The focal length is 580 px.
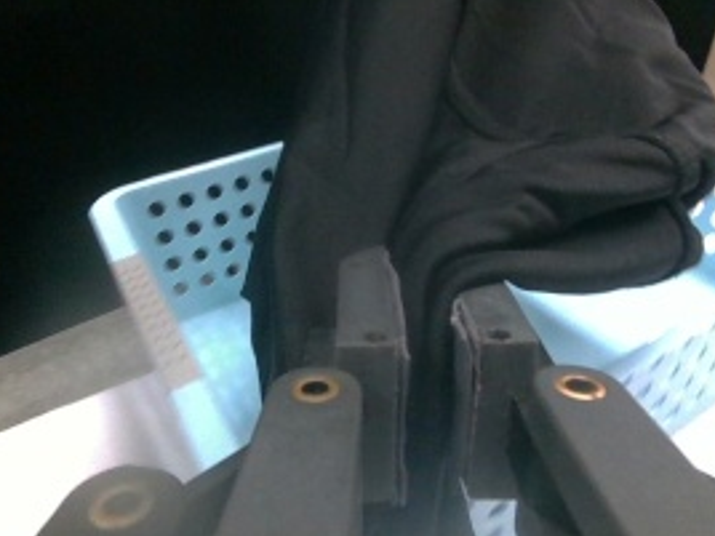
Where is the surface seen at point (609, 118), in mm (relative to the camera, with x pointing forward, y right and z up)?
(144, 63, 37)

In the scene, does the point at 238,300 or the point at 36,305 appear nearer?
the point at 238,300

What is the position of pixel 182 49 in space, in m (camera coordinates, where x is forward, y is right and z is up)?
(0.798, -0.242, 0.303)

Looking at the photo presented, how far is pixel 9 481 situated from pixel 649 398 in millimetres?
255

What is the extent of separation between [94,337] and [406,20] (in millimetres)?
1315

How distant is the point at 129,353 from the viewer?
1.248m

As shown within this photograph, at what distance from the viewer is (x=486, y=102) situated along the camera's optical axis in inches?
5.83

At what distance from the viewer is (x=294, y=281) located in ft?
0.471

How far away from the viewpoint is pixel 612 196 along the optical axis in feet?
0.415

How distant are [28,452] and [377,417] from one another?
0.787ft

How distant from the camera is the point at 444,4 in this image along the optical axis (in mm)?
151

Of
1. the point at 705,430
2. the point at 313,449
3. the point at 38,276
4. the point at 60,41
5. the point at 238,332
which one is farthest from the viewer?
the point at 38,276

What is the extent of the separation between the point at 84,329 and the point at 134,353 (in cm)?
16.9

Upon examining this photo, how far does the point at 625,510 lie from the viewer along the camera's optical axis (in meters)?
0.050

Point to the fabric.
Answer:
[489,145]

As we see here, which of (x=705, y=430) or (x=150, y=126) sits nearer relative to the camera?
(x=705, y=430)

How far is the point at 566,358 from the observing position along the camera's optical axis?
0.275 meters

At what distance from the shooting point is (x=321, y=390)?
0.072 metres
